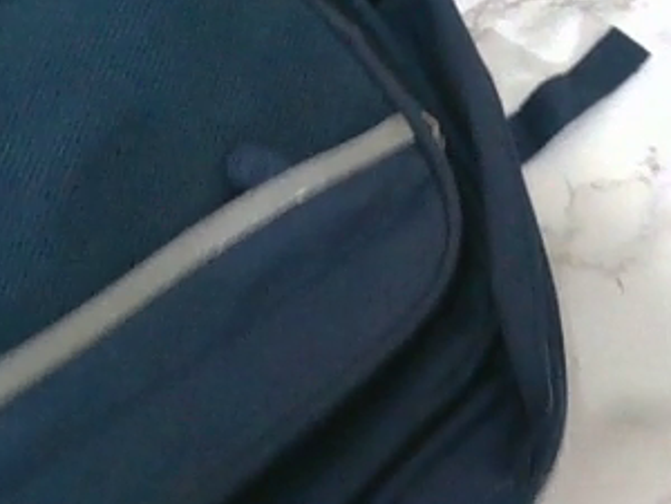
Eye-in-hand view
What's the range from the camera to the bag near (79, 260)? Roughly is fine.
238 mm
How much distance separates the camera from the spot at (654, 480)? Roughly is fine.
321 mm
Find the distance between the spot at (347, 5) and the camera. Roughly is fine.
325 mm
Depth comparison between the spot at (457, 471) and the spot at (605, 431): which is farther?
the spot at (605, 431)
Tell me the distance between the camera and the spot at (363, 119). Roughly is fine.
269 mm
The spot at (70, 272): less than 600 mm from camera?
yep
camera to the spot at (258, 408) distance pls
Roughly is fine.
225 mm
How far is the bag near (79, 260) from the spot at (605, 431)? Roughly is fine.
205 mm
